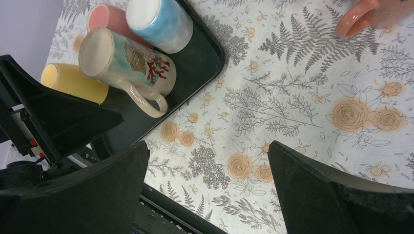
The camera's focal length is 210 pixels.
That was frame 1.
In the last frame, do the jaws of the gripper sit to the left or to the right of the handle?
right
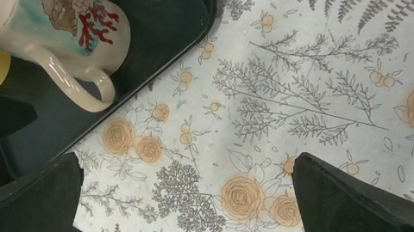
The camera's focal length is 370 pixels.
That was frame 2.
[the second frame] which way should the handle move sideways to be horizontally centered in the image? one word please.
right
